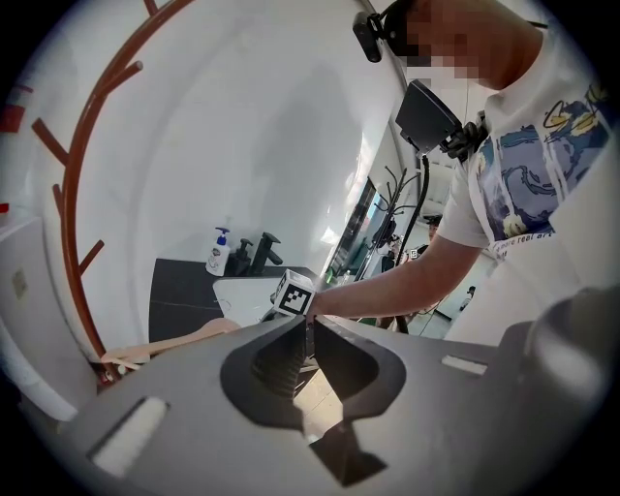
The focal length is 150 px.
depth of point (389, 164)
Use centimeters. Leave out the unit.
176

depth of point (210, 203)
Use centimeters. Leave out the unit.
44

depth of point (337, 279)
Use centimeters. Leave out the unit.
178

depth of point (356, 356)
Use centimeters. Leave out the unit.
6

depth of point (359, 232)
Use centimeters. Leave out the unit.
199

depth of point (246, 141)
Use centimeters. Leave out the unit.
43

